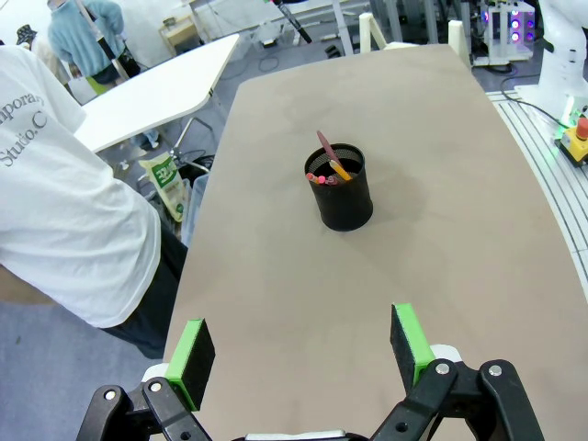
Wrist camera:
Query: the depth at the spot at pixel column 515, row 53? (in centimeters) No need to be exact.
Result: Estimated at 196cm.
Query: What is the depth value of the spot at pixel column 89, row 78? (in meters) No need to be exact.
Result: Estimated at 2.36m.
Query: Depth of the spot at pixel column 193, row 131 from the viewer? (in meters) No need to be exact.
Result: About 2.69m.
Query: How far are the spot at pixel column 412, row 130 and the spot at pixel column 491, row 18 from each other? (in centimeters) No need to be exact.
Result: Looks like 223cm.
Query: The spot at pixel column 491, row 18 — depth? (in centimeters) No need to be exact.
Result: That's 182cm.
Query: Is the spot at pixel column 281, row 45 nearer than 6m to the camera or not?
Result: Yes
